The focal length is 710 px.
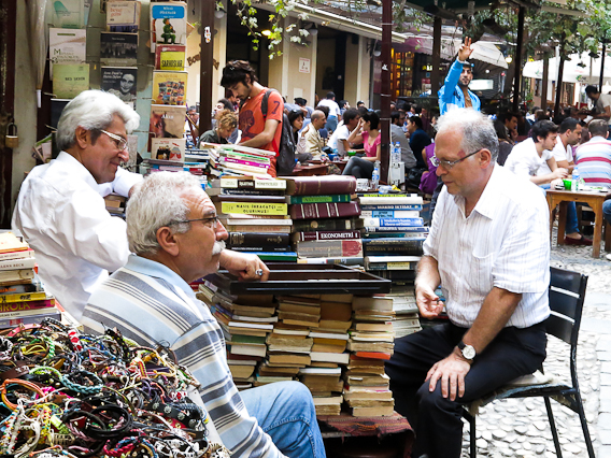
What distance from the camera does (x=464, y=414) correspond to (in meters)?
3.14

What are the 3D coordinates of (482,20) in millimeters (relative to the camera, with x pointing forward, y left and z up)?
(14866, -3717, 4372)

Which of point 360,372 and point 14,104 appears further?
point 14,104

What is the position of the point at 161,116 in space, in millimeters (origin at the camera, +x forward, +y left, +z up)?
(4758, 963, 754)

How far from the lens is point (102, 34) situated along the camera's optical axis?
4.54 metres

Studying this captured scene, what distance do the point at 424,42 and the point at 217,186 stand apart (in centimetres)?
2202

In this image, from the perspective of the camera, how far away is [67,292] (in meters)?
3.26

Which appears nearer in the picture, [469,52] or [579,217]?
[469,52]

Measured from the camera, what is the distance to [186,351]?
202 centimetres

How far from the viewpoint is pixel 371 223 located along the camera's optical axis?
12.1 ft

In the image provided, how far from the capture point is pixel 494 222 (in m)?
3.21

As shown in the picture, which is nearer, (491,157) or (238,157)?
(491,157)

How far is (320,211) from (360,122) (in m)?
9.40

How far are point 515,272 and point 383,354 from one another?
701 mm

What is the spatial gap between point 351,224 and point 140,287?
1.70 metres

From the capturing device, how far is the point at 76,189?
3173 millimetres

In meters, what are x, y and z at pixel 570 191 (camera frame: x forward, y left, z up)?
(9.47, -3.55, 0.50)

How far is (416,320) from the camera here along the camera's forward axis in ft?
12.3

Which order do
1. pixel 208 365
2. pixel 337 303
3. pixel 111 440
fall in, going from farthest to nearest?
pixel 337 303 > pixel 208 365 > pixel 111 440

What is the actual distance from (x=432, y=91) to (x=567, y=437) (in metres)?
11.8

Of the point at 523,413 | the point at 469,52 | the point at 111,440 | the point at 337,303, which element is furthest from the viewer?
the point at 469,52

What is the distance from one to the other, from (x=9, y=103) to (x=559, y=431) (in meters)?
3.73

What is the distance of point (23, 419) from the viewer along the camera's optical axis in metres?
1.18
